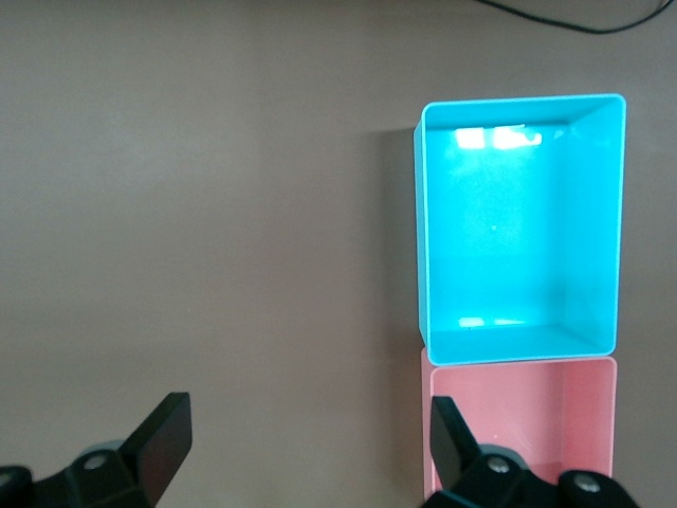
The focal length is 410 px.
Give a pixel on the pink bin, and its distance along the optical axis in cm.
<517, 422>, 63 cm

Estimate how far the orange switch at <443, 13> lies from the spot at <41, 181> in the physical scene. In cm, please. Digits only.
not in frame

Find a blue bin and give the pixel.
<517, 242>

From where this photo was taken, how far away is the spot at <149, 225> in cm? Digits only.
58

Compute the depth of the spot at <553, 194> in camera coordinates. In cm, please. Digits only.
59

